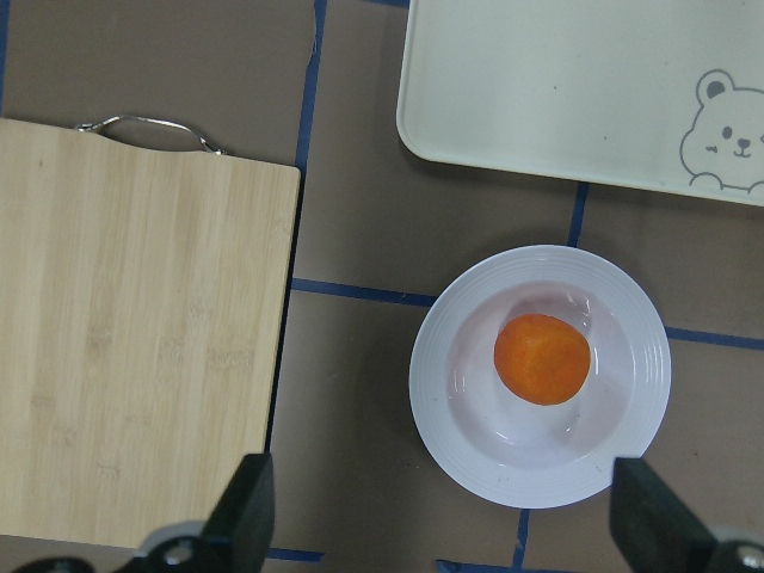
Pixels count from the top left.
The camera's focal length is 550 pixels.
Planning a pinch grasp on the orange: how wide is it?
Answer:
73 mm
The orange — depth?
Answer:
418 mm
